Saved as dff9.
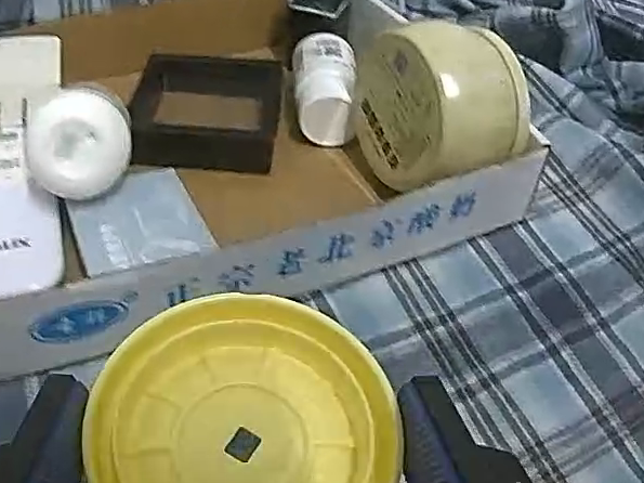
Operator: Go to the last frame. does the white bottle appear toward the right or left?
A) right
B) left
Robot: B
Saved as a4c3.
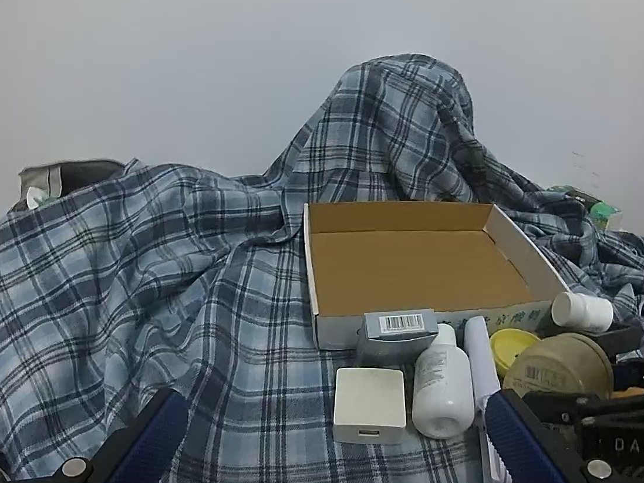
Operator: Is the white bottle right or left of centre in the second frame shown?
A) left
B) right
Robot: B
